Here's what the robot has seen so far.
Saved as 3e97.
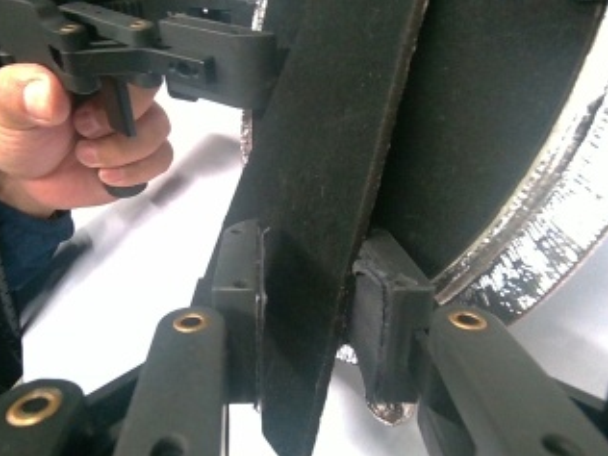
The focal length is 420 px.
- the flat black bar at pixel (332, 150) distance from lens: 88 mm
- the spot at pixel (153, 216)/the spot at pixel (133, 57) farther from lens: the spot at pixel (153, 216)
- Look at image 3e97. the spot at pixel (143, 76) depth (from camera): 144 mm
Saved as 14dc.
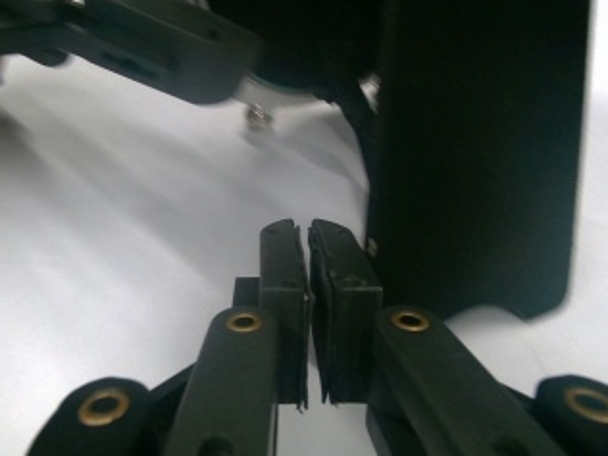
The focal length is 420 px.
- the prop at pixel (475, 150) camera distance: 115 mm
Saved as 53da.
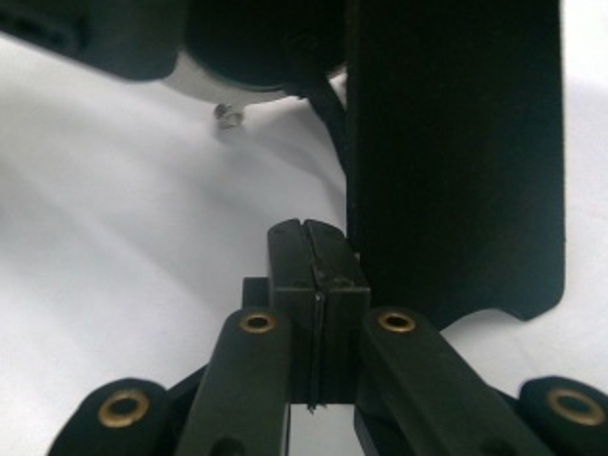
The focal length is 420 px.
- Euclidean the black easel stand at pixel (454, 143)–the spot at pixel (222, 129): 95 mm
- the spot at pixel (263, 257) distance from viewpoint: 136 mm
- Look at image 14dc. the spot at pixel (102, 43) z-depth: 91 mm
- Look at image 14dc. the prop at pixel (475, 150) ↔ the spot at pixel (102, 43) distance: 97 mm
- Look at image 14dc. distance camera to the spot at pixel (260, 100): 141 mm
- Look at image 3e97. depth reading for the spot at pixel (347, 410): 122 mm
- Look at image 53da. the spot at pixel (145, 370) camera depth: 115 mm
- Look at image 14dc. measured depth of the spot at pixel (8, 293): 129 mm
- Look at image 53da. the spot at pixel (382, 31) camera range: 102 mm
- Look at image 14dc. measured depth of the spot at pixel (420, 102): 107 mm
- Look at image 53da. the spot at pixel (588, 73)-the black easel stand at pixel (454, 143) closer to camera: the black easel stand at pixel (454, 143)
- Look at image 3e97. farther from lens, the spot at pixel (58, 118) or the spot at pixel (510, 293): the spot at pixel (58, 118)
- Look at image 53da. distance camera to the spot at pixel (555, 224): 126 mm
